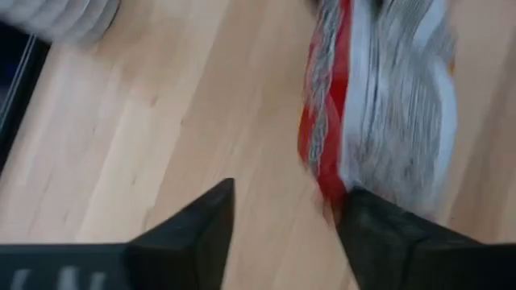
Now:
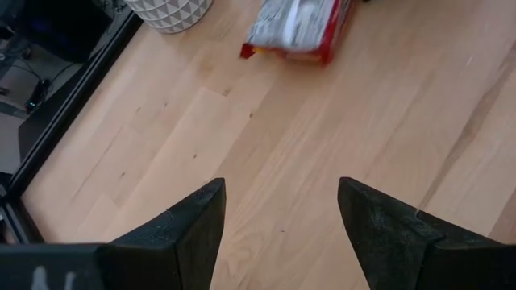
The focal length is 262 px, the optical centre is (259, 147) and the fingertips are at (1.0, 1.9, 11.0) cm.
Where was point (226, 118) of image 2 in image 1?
[157, 131]
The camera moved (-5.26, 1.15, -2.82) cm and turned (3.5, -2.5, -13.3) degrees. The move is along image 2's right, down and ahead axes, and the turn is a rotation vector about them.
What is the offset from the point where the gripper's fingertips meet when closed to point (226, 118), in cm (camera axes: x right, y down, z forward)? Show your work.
Match in image 1: (157, 131)
Lens distortion: small
Without the rotation = (157, 131) rotated by (-3.5, 2.5, 13.3) degrees = (175, 126)
Disparity in x = 175 - 226 = -51 px
Pixels from centre = 175 - 259 = -84 px
Depth = (focal length * move right - pixels from centre * move ahead) / disparity = (262 * (-5.26) - (-84) * (-2.82)) / (-51) = (-1378.12 - 236.88) / (-51) = -1615 / (-51) = 31.7 cm
Right of the camera = (x - centre x) * depth / focal length = (226 - 259) * 31.7 / 262 = -4.0 cm
Down from the camera = (y - centre y) * depth / focal length = (118 - 147) * 31.7 / 262 = -3.5 cm
From the fingertips = (right, down, depth) - fingertips = (-4.0, -3.5, 31.7) - (1.0, 1.9, 11.0) = (-5.0, -5.4, 20.7) cm
Between the fingers? no
